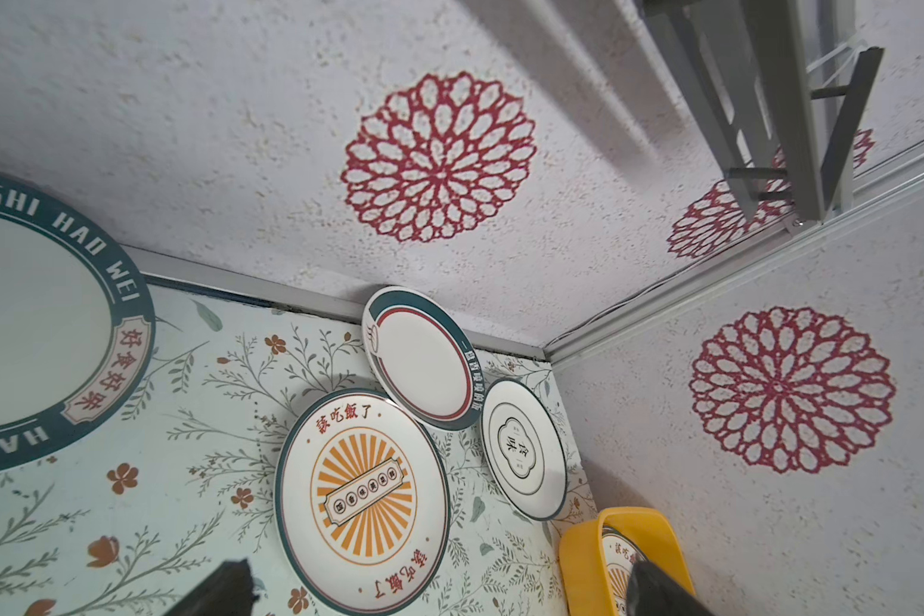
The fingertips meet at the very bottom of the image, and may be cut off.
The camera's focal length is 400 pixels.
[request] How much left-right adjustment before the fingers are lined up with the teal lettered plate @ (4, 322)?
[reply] Left 25.8 cm.
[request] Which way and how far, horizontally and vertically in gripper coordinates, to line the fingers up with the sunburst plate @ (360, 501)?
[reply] Left 6.5 cm and down 18.0 cm.
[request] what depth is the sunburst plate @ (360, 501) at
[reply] Approx. 35.4 cm.
